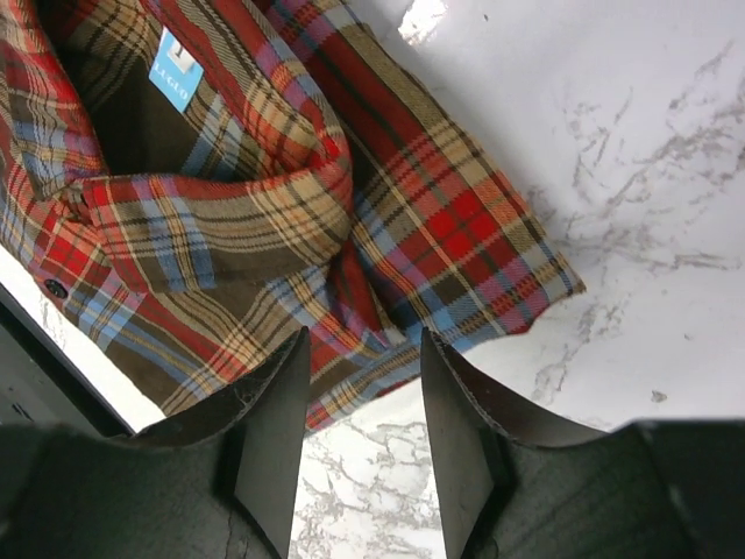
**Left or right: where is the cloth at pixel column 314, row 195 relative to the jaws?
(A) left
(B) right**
A

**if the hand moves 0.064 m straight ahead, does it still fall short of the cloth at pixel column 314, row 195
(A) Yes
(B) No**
B

